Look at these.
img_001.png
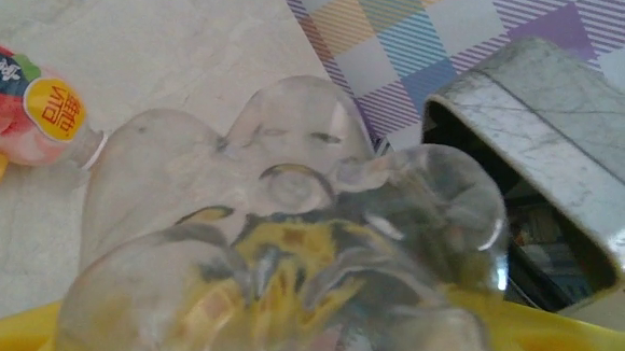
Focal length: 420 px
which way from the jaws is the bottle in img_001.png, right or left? left
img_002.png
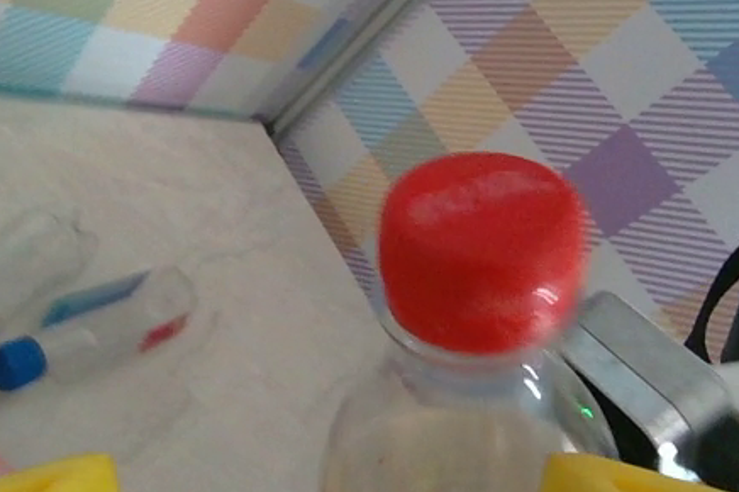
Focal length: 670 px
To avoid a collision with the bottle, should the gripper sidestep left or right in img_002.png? right
